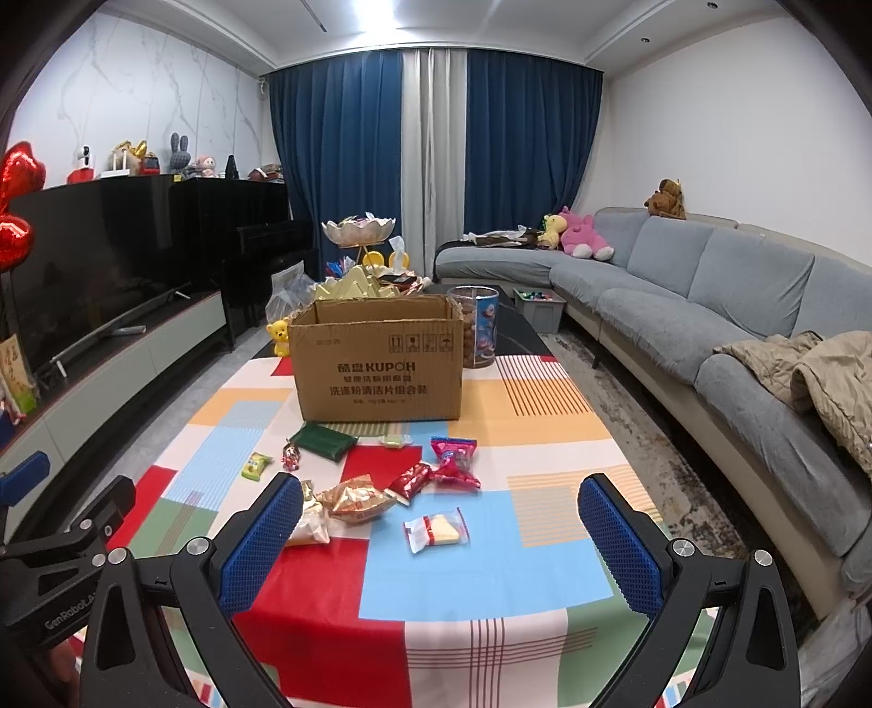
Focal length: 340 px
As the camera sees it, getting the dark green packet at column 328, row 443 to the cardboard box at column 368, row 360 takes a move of 5.5 centimetres right, 11.0 centimetres up and 0.5 centimetres forward.
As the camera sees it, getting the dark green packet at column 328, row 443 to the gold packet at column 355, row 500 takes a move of 6.7 centimetres right, 3.0 centimetres down and 12.0 centimetres back.
